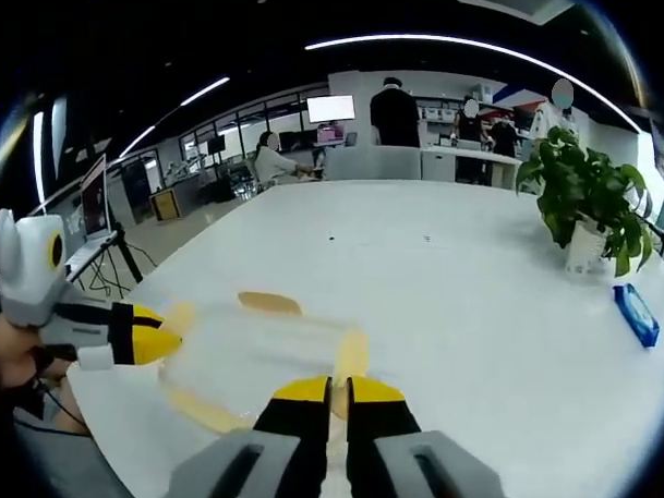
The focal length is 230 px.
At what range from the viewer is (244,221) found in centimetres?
70.8

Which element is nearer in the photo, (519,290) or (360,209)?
(519,290)

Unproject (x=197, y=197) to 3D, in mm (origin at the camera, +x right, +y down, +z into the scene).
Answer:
(-2605, -1035, 3841)

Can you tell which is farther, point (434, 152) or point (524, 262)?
point (434, 152)

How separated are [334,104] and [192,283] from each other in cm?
254.6

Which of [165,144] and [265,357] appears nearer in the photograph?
[265,357]

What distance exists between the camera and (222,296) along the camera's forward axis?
368 mm

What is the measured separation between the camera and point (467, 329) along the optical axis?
244mm

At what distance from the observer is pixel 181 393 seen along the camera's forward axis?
0.191 metres

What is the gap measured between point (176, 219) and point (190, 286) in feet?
13.334

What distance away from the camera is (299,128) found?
406.2 cm

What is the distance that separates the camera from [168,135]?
162.79 inches

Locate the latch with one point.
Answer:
[351, 356]

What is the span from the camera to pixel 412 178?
0.943m

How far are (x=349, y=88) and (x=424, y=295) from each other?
4266mm

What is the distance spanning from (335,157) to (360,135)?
10.014 ft

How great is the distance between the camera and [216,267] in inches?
18.40

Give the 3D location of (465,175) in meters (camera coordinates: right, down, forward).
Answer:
(1.746, -0.998, 2.557)
